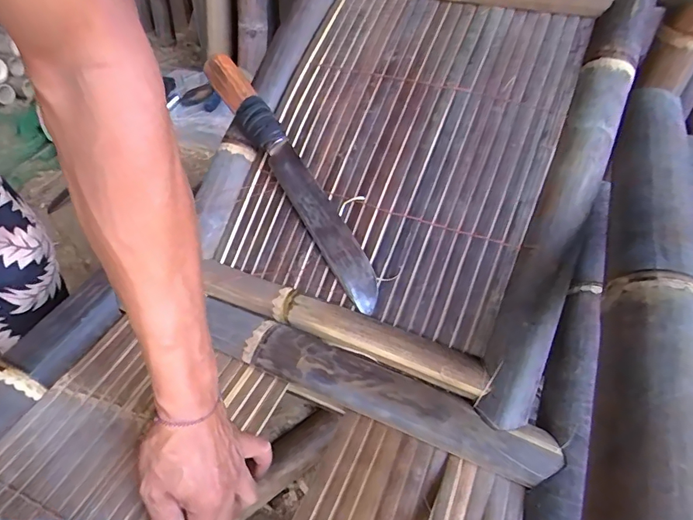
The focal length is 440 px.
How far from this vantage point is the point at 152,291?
28.6 cm

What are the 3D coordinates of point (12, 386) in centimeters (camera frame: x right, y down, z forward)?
(-31.9, 12.1, 42.1)

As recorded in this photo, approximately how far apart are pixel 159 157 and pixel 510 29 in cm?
42.4

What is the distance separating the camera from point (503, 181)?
0.446 m

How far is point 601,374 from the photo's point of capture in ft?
0.899

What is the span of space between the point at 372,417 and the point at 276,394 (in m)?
0.097

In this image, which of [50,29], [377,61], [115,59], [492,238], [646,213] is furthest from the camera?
[377,61]

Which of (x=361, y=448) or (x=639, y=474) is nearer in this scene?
(x=639, y=474)

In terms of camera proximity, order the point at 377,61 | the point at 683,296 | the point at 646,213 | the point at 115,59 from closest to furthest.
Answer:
the point at 115,59 → the point at 683,296 → the point at 646,213 → the point at 377,61

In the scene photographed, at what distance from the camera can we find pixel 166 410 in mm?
317

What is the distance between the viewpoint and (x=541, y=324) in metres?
0.404

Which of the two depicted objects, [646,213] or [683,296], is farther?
[646,213]

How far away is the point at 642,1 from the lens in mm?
437

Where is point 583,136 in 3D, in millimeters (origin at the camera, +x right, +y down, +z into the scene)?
(234, -122, 435)

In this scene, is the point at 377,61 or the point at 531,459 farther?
the point at 377,61

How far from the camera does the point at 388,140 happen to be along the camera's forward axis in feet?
1.602

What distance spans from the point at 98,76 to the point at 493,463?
401 millimetres

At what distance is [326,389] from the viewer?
1.413ft

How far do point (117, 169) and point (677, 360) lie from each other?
34.0cm

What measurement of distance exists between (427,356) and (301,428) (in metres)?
0.328

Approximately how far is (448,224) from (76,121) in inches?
13.13

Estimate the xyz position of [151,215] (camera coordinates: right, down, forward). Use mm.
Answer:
(-118, -27, 267)

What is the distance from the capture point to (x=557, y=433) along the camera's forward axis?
1.279 ft
